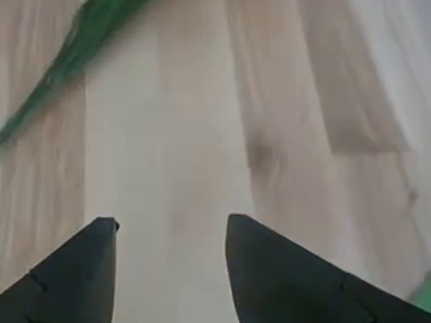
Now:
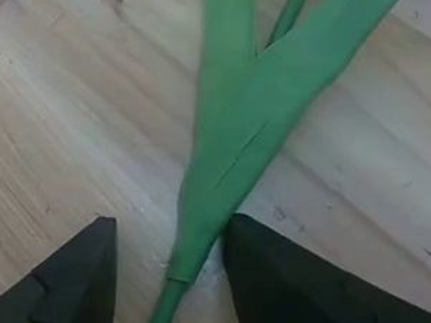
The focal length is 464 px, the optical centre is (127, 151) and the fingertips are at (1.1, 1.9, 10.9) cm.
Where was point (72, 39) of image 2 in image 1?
[376, 196]
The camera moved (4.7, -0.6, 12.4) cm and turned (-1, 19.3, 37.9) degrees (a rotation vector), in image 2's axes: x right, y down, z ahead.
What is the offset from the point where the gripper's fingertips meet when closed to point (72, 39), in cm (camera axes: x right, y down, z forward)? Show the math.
Match in image 1: (376, 196)
Lens distortion: small
Without the rotation = (376, 196) rotated by (1, -19.3, -37.9) degrees = (186, 86)
Shift in x = 186 - 72 = 114 px
Pixels from centre = 186 - 127 = 59 px
Depth = (focal length × move right - pixels from centre × move ahead) / shift = (464 × 4.7 - 59 × 12.4) / 114 = (2180.8 - 731.6) / 114 = 1449.2 / 114 = 12.7 cm
Right of the camera = (x - centre x) × depth / focal length = (72 - 127) × 12.7 / 464 = -1.5 cm
Down from the camera = (y - centre y) × depth / focal length = (39 - 151) × 12.7 / 464 = -3.1 cm
Offset = (right, down, depth) - fingertips = (-1.5, -3.1, 12.7) - (1.1, 1.9, 10.9) = (-2.6, -5.0, 1.8) cm
Between the fingers? no
